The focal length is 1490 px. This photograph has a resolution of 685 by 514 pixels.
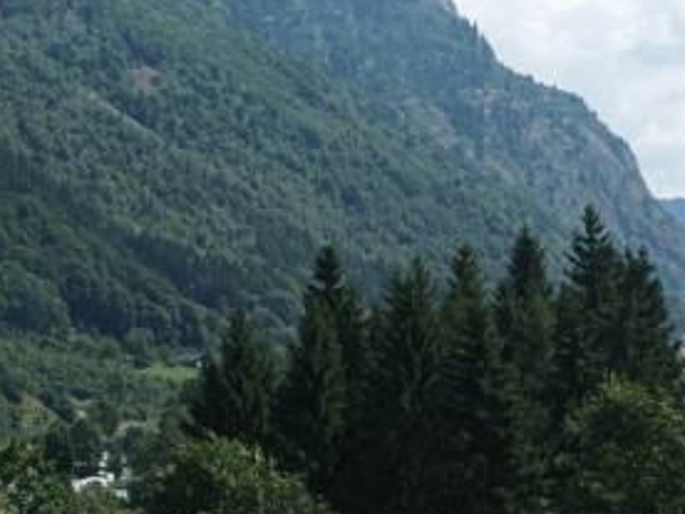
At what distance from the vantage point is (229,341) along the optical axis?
167 ft

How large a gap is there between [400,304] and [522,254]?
15.9 metres

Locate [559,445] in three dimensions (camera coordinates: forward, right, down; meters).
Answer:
(50.28, 7.32, 6.37)

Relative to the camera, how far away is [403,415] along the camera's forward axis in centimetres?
4971

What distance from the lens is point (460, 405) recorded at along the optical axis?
49.1 meters

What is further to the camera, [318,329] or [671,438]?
[318,329]

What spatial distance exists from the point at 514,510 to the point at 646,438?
8994 millimetres

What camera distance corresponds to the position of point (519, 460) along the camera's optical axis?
4767cm

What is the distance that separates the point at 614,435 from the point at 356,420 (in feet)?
42.5

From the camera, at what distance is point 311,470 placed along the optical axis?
161 ft

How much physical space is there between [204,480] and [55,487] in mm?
4393

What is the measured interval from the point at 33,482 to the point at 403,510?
1546cm

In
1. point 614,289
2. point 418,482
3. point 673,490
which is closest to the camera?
point 673,490

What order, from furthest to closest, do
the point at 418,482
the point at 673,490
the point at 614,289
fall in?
the point at 614,289 → the point at 418,482 → the point at 673,490

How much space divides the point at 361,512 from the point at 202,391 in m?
6.71

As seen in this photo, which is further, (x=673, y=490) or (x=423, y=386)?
(x=423, y=386)

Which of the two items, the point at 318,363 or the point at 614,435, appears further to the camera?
the point at 318,363

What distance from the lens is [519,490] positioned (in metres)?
47.4

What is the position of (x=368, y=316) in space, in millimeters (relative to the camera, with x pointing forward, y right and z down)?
(58226, 1029, 2331)

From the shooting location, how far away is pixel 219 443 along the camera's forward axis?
137ft

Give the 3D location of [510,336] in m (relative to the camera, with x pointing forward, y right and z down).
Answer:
(57.11, 6.43, 3.06)

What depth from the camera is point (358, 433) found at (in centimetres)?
5019

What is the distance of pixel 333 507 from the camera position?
48943 millimetres
